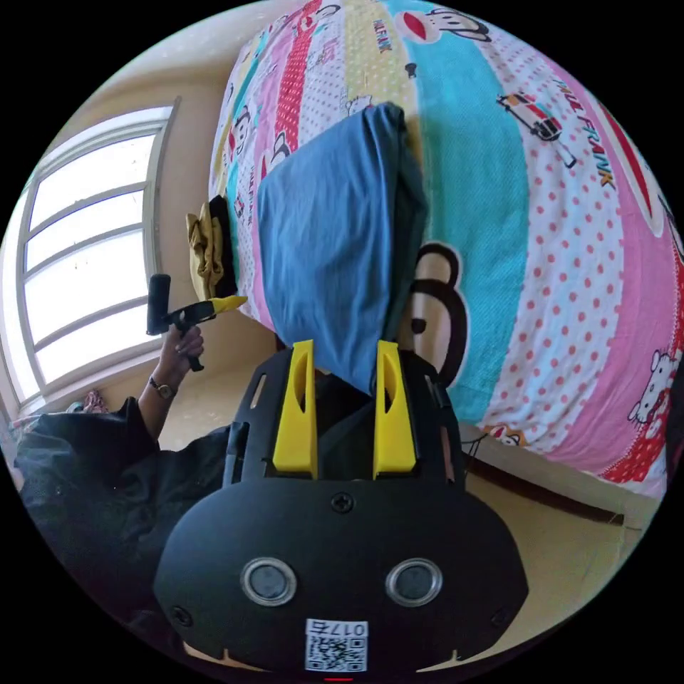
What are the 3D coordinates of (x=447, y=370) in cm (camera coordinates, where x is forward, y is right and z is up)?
(16.6, 9.6, -2.4)

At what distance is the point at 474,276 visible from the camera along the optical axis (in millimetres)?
131

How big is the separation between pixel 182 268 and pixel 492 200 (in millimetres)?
1380

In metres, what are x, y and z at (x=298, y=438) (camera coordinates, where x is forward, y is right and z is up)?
(0.066, -0.016, -0.034)

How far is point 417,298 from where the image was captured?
168 mm

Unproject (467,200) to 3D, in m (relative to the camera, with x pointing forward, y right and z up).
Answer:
(0.112, 0.098, 0.113)

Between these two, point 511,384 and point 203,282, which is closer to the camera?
point 511,384

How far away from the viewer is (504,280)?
11.5 centimetres

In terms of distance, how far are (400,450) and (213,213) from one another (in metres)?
0.69

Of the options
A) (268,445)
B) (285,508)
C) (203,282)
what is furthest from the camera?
(203,282)

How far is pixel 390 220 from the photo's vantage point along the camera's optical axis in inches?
5.29

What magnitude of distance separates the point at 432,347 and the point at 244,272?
0.47m

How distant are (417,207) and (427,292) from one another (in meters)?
0.07

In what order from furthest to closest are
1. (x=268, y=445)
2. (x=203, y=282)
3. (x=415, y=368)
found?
(x=203, y=282), (x=415, y=368), (x=268, y=445)

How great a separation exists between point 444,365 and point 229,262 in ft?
1.94

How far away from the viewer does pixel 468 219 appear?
118 millimetres

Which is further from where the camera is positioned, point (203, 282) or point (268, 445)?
point (203, 282)

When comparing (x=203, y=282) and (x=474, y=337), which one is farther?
(x=203, y=282)

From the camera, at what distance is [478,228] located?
0.12 metres

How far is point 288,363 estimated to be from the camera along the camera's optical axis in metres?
0.10

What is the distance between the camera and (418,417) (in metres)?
0.07

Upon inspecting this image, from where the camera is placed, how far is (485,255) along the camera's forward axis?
0.12 meters

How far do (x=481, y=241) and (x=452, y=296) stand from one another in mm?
51
